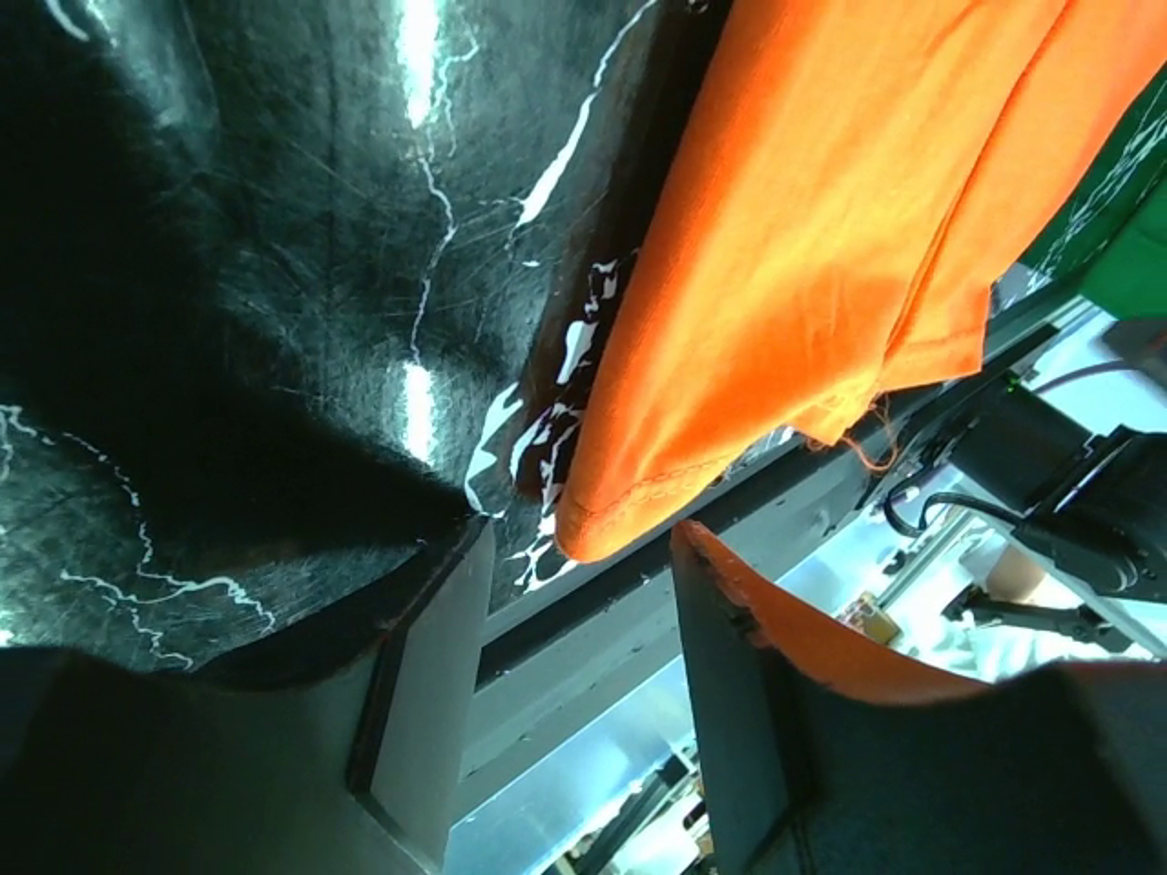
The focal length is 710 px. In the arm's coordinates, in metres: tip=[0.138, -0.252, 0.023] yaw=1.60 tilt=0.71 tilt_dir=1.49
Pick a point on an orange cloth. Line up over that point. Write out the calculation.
Orange cloth: pixel (877, 154)
Spot straight below the gripper: (563, 521)
Error right in the image ≈ 0.084 m
Error up in the image ≈ 0.053 m
Image right, in the arm's axes = (cos(yaw), sin(yaw)) = (cos(1.60), sin(1.60)) = (-0.029, 1.000)
Image up, in the arm's axes = (-sin(yaw), cos(yaw)) = (-1.000, -0.029)
Move = error right × image right + error up × image up = 0.084 × (-0.029, 1.000) + 0.053 × (-1.000, -0.029) = (-0.055, 0.082) m
Target = tip + move = (0.138, -0.252) + (-0.055, 0.082) = (0.083, -0.170) m
Length of the move = √((-0.055)² + 0.082²) = 0.099 m
Lined up before moving (within 0.02 m)? 0.099 ≥ 0.02, so no
